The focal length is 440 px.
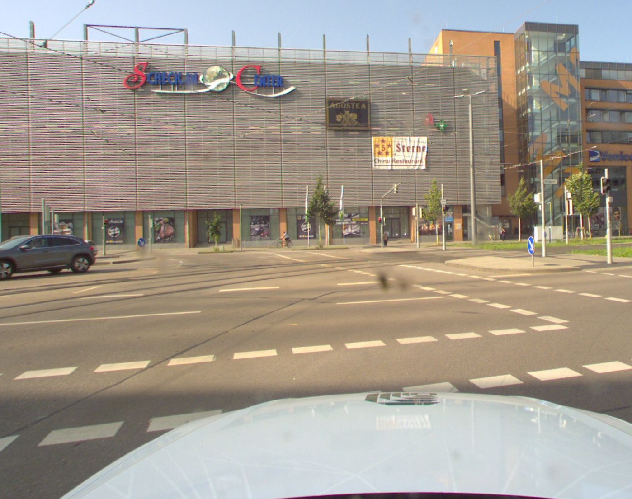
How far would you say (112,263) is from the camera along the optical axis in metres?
26.2

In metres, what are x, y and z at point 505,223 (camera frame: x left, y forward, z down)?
(-29.20, 63.22, -3.85)

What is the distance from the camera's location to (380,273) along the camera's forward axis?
46.6ft

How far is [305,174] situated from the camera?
5290 centimetres

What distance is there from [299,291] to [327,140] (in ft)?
145

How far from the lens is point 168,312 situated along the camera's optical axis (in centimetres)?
873

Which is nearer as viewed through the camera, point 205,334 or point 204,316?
point 205,334

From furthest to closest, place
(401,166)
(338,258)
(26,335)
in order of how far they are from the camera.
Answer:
(401,166)
(338,258)
(26,335)

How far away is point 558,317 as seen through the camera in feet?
21.7

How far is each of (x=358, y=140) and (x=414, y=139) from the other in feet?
22.4

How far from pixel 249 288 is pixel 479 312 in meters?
6.24

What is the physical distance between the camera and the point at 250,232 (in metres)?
53.8

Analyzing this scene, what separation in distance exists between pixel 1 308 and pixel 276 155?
44.1m

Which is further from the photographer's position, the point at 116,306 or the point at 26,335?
the point at 116,306

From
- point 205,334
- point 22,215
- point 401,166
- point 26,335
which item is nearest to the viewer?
point 205,334

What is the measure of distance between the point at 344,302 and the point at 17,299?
781 cm

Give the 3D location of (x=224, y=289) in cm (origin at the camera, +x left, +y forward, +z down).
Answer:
(218, 1175, 97)

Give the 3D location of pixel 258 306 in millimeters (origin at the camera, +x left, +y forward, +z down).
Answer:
(1015, 8838, 1057)

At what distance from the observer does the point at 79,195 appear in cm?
5395

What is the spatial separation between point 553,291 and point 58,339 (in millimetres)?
8937

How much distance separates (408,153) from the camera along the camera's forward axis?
52.3m

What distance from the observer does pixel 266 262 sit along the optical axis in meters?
22.5
